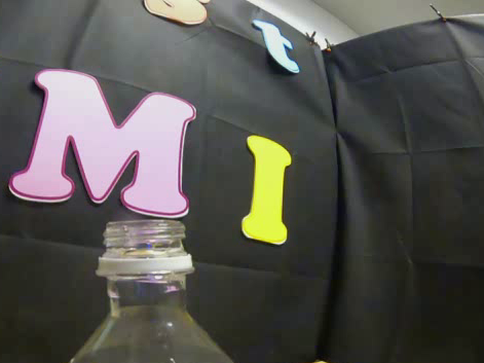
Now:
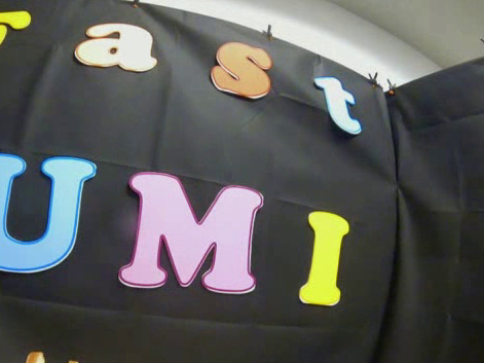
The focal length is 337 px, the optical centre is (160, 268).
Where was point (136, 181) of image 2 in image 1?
[43, 77]
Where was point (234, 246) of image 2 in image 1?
[162, 157]
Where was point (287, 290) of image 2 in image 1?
[226, 220]
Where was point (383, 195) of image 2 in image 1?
[324, 136]
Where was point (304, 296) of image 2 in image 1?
[247, 229]
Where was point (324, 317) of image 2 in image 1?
[270, 258]
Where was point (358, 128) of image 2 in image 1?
[296, 68]
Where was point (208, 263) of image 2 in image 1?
[128, 176]
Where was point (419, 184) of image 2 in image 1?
[361, 129]
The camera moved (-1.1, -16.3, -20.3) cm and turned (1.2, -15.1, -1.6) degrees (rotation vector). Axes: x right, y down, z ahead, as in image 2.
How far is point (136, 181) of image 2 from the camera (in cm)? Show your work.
Same point in image 1: (43, 77)
Lens distortion: too large to triangulate
Depth by eye ≈ 73.9 cm
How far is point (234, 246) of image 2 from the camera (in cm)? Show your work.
Same point in image 1: (162, 157)
Lens distortion: too large to triangulate
Depth by eye ≈ 80.6 cm
